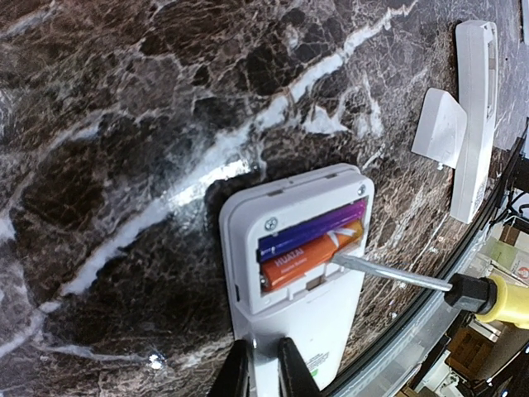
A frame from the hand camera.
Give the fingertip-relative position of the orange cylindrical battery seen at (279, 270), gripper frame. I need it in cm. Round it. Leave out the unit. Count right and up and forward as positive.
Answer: (0, 4, 0)
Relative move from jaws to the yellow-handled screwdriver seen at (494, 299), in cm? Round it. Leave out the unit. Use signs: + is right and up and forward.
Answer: (8, 2, -1)
